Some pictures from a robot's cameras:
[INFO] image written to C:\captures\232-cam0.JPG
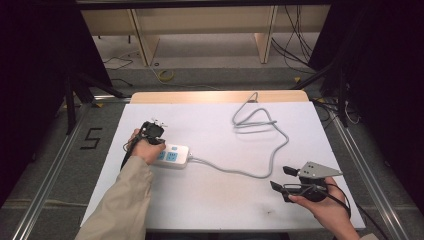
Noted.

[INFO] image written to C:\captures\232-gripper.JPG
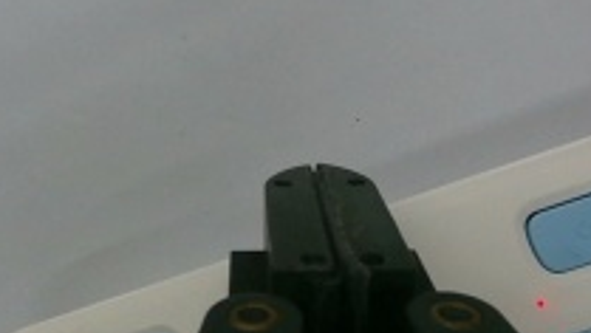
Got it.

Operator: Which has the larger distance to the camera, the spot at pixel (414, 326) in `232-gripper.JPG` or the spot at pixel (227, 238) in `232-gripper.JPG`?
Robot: spot at pixel (227, 238) in `232-gripper.JPG`
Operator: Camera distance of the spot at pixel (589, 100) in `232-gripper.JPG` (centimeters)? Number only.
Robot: 14.8
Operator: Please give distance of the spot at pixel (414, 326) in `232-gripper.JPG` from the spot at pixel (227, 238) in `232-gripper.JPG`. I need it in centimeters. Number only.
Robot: 8.3
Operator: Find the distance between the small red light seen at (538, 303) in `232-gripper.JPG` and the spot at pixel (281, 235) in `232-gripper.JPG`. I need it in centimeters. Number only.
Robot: 5.0
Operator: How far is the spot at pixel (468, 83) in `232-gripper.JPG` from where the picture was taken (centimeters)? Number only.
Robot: 15.3
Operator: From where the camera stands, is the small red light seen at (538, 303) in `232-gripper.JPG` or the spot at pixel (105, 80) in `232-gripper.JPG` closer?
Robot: small red light seen at (538, 303) in `232-gripper.JPG`
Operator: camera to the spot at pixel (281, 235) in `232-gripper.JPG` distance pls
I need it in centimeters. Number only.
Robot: 8.6
